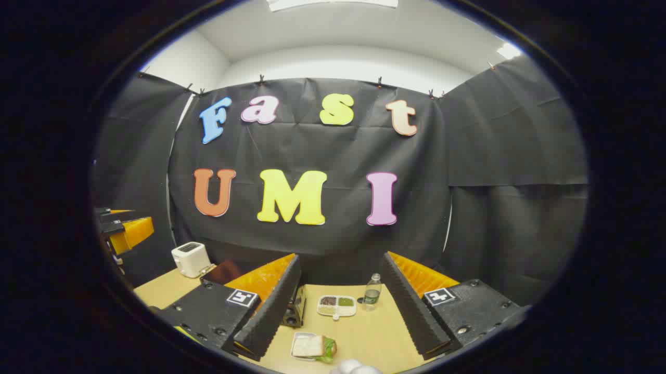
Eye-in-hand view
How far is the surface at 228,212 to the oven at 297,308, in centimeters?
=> approx. 63.5cm
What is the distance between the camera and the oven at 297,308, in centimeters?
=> approx. 38.6cm
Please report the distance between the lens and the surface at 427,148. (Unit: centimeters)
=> approx. 78.8cm
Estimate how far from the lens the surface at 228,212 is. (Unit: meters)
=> approx. 0.740m
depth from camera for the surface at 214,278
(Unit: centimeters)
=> approx. 37.3cm
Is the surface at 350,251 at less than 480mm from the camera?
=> no
